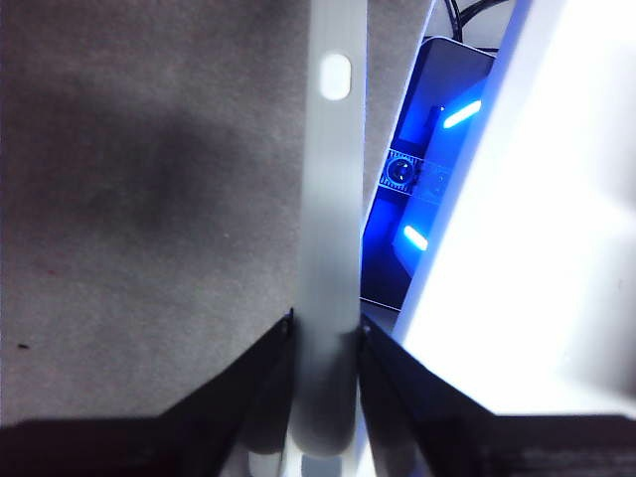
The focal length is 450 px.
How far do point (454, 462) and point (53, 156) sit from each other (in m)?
0.232

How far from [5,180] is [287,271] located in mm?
146

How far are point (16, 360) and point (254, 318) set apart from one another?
12.5 cm

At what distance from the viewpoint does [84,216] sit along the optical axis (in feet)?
0.750

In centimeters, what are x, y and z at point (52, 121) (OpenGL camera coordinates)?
(-13.3, 5.7, -22.1)

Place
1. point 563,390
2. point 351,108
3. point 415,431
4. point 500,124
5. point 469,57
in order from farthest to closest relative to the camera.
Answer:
1. point 469,57
2. point 563,390
3. point 500,124
4. point 351,108
5. point 415,431

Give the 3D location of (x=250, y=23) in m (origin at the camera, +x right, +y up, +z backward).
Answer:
(-0.037, 0.105, -0.221)

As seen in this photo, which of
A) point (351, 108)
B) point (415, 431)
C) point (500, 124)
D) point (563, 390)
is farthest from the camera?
point (563, 390)

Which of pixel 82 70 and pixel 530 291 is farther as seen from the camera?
pixel 530 291

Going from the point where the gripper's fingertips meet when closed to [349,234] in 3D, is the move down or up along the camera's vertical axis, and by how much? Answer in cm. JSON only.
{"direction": "up", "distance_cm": 2.8}

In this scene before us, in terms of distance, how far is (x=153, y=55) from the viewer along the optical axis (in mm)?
220

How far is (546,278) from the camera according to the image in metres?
0.253

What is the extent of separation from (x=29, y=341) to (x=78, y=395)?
0.038m

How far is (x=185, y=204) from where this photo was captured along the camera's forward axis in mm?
232

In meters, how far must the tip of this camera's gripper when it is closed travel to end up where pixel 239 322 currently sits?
0.121

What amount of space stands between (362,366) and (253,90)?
0.161 m

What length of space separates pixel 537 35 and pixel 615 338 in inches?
6.89

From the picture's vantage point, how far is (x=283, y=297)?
0.243 m

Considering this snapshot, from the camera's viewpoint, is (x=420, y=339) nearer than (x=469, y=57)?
Yes

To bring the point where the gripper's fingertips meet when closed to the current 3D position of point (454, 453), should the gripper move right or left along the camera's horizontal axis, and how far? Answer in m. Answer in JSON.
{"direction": "right", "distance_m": 0.018}

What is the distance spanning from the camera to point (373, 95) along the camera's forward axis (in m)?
0.231

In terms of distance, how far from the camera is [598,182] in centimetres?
24.7

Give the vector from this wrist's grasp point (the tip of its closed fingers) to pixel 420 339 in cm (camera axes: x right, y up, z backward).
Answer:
(5.3, -2.9, -12.0)

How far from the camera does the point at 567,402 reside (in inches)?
10.44

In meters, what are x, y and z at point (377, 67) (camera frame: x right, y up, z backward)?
(0.026, 0.087, -0.229)

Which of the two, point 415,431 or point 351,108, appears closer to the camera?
point 415,431

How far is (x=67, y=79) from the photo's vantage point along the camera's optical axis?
218mm
